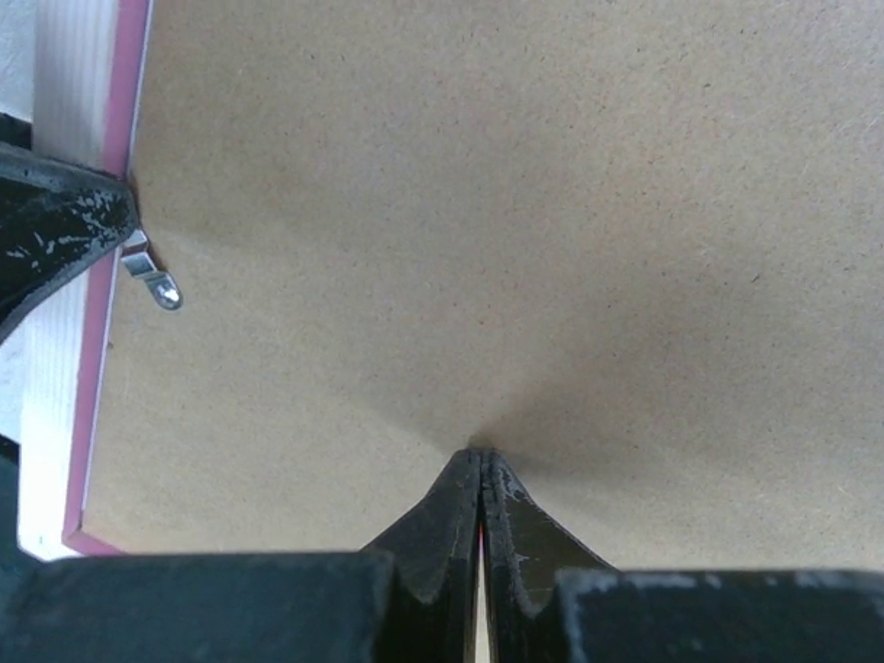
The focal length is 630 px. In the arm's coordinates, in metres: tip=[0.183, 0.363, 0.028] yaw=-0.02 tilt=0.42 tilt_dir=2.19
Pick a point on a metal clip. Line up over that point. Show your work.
Metal clip: pixel (146, 272)
Going straight down, the gripper lands at: (484, 463)
Error right in the picture ≈ -0.081 m
Error up in the picture ≈ 0.042 m
Picture right, in the arm's axes = (cos(yaw), sin(yaw)) = (cos(-0.02), sin(-0.02)) = (1.000, -0.020)
Picture up, in the arm's axes = (-sin(yaw), cos(yaw)) = (0.020, 1.000)
Move = error right * picture right + error up * picture up = -0.081 * (1.000, -0.020) + 0.042 * (0.020, 1.000) = (-0.080, 0.044) m
Goal = tip + move = (0.183, 0.363) + (-0.080, 0.044) = (0.103, 0.407) m
Distance to move = sqrt((-0.080)^2 + 0.044^2) = 0.091 m
Lined up already (within 0.02 m)? 0.091 >= 0.02, so no
